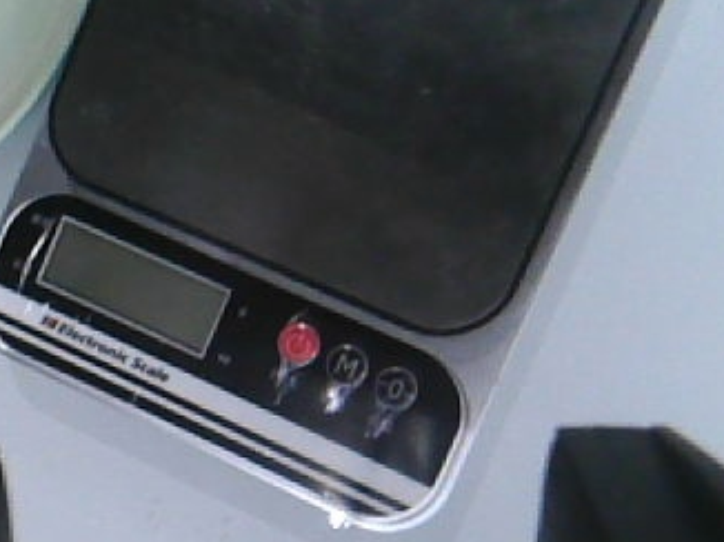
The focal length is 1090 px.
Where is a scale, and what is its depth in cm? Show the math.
Pixel: (371, 9)
Edges: (90, 6), (565, 205)
Span in pixels = sqrt((565 - 90)**2 + (205 - 6)**2) = 515 px
Physical span ~ 13.8 cm
Depth = focal length * physical span / span in pixels = 1090 * 13.8 / 515 = 29.2 cm
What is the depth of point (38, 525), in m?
0.338
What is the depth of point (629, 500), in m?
0.101
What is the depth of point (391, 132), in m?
0.287
